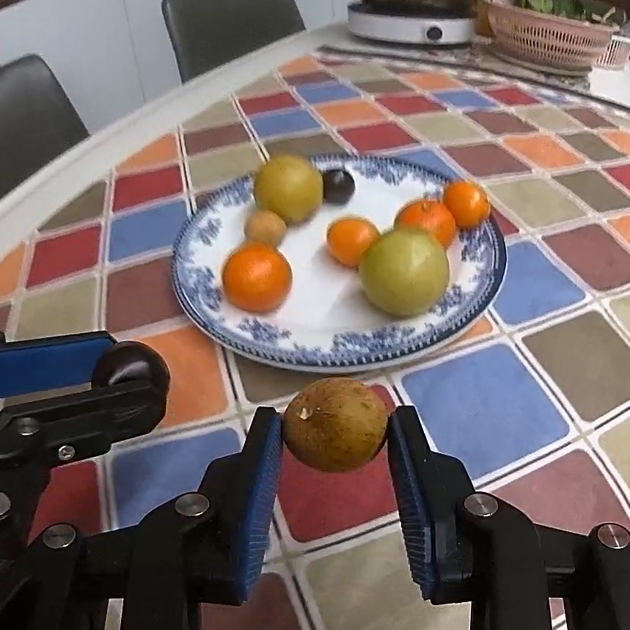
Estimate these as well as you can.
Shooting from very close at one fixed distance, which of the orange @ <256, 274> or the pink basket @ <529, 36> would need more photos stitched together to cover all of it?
the pink basket
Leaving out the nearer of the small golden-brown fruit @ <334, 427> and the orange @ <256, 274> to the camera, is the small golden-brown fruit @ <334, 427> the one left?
no
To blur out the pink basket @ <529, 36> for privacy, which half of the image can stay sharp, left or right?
left
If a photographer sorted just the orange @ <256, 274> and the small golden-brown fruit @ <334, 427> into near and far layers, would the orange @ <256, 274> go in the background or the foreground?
the background
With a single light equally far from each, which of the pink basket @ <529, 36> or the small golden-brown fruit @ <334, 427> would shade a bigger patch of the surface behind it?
the pink basket
